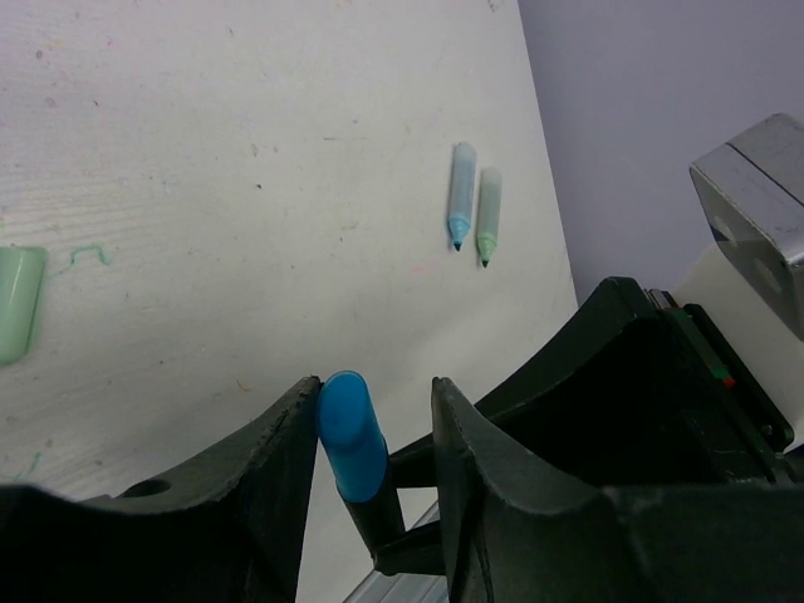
[request] Estimate the real-world distance between the blue cap at pixel (349, 434) and the light blue marker at pixel (465, 157).
[reply] 35.2 centimetres
[request] How wide is the blue cap at pixel (349, 434), for grasping purposes?
[reply] 1.7 centimetres
[request] Estimate the distance from the camera to the light blue marker at pixel (465, 157).
[reply] 43.8 centimetres
